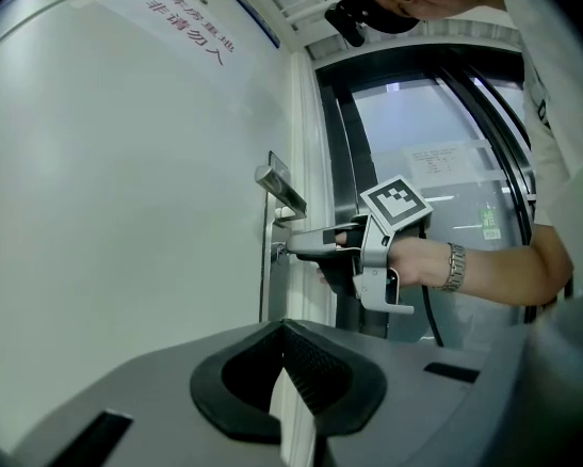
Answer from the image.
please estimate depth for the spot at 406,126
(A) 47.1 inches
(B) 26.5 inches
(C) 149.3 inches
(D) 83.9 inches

(B) 26.5 inches

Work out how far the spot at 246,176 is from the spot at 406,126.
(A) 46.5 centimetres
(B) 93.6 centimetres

(B) 93.6 centimetres

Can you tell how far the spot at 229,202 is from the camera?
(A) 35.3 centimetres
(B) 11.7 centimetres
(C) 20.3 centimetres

(C) 20.3 centimetres

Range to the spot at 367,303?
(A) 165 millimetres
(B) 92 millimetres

(A) 165 millimetres

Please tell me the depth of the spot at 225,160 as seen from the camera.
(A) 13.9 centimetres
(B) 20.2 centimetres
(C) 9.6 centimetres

(B) 20.2 centimetres

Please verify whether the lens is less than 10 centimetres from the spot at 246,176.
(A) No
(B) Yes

(A) No

